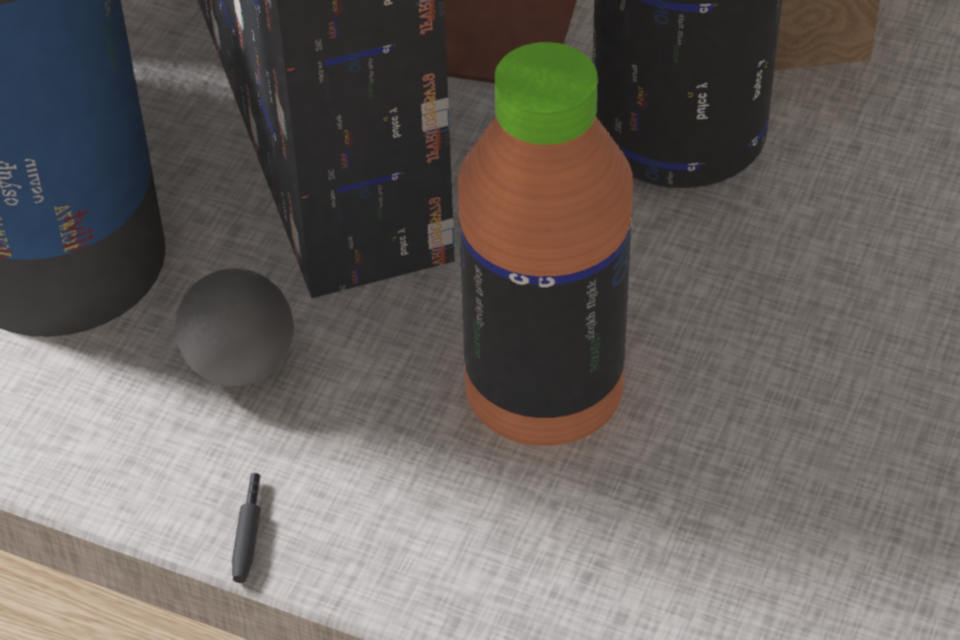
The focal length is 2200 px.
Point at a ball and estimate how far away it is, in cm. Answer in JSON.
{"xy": [234, 327], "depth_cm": 72.1}
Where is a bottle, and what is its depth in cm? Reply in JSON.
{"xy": [545, 253], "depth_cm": 65.9}
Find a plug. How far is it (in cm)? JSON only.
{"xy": [246, 532], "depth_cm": 70.2}
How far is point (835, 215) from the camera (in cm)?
79.7
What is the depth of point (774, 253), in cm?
78.6
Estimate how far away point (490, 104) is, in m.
0.84
